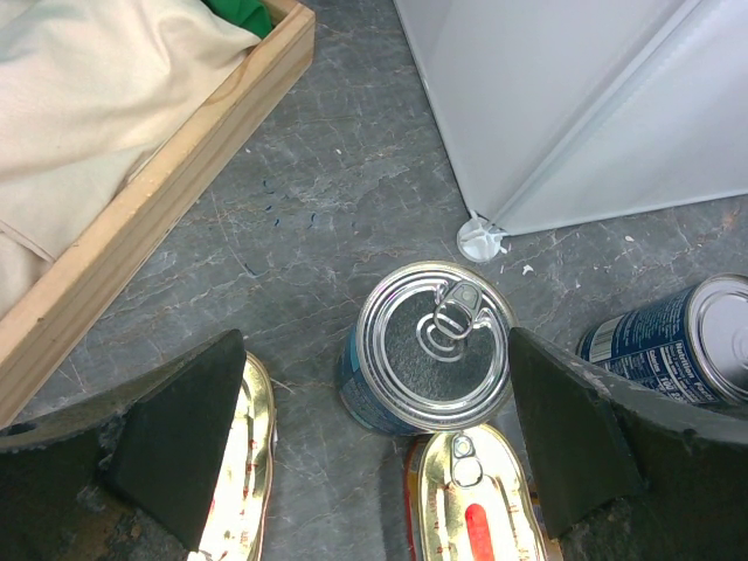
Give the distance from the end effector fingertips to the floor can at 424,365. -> 8 cm
